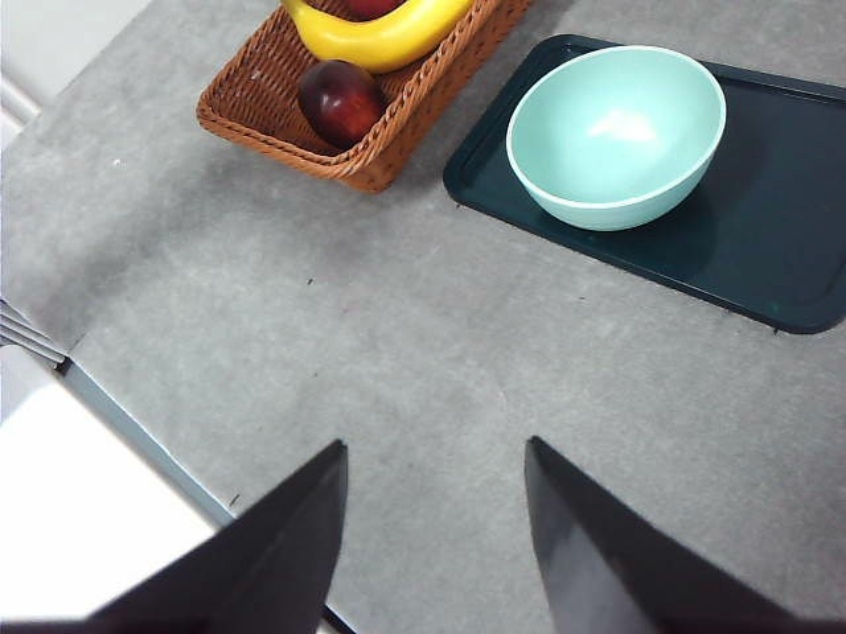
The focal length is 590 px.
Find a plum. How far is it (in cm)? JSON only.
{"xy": [341, 105], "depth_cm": 43.6}
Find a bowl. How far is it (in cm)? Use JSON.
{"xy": [617, 132], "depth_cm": 39.5}
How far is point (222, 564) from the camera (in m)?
0.077
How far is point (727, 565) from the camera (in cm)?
27.7
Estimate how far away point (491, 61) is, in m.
0.487
